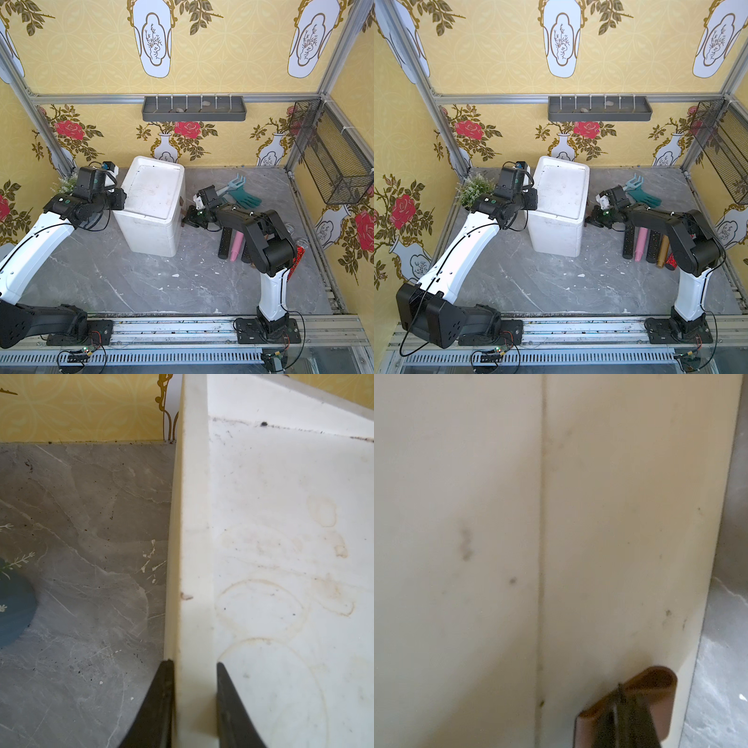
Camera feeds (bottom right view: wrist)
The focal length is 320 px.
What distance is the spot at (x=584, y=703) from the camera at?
0.088 m

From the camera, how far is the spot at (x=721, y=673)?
0.119 m

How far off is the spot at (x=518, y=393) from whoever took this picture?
0.052 m

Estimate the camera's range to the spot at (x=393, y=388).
0.044 m

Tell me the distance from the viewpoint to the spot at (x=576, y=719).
0.087 m

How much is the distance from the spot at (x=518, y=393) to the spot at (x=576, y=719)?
0.074 m

